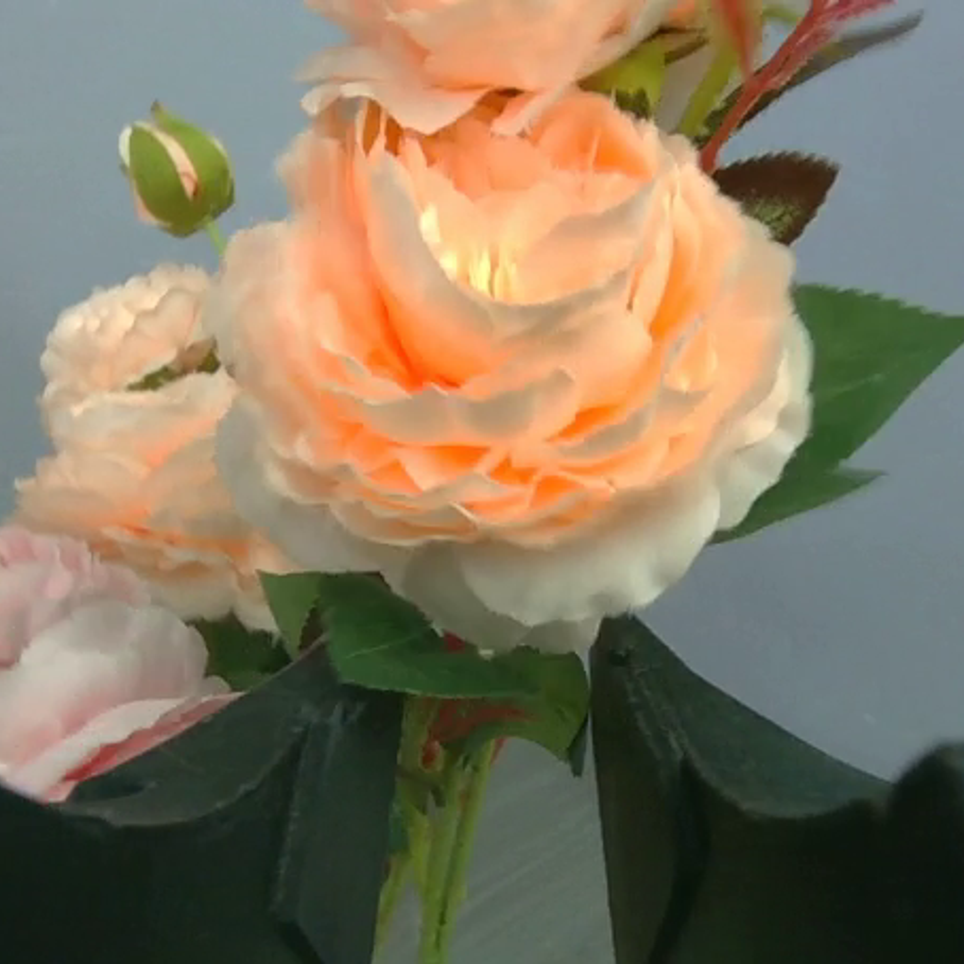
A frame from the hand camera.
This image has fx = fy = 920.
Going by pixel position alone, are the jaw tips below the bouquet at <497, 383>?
Yes.

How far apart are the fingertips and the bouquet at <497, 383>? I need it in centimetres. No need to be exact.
The bouquet at <497, 383> sits 7 centimetres from the gripper's fingertips.

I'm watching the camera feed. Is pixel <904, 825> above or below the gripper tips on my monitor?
Pixel <904, 825> appears below the gripper tips in the image.

